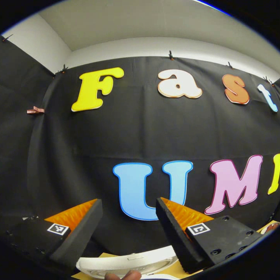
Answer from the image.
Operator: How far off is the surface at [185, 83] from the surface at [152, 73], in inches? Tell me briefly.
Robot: The straight-line distance between the surface at [152, 73] and the surface at [185, 83] is 7.6 inches.
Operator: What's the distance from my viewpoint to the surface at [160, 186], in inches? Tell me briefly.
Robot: Seen from the camera, the surface at [160, 186] lies at a depth of 18.2 inches.
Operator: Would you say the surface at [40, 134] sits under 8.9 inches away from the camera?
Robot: no
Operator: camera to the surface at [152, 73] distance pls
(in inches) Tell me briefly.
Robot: The distance between the lens and the surface at [152, 73] is 23.6 inches.
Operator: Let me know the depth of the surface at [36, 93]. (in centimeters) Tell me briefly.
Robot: From where the picture was taken, the surface at [36, 93] is about 53.2 centimeters away.
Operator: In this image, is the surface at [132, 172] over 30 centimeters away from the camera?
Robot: yes
